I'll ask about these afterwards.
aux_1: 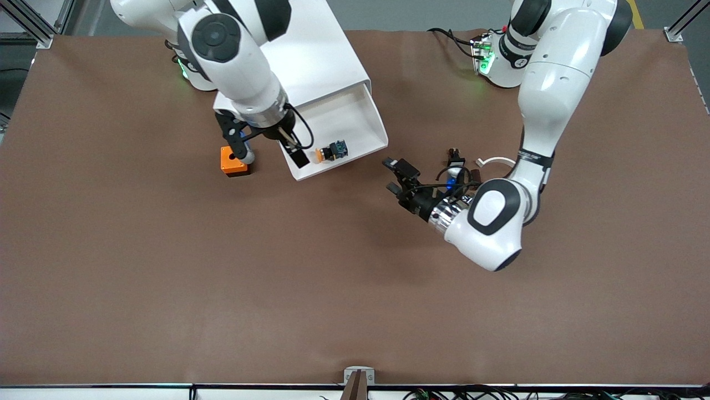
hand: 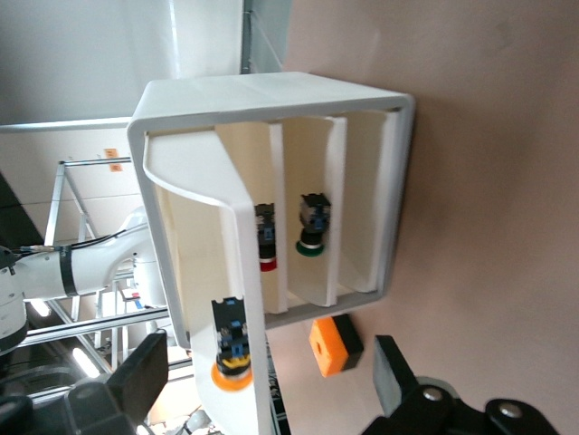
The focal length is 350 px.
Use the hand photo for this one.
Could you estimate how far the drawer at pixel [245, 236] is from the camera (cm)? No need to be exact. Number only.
20
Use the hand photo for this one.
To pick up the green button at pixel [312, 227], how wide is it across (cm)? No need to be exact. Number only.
3
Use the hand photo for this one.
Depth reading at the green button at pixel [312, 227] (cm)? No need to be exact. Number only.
43
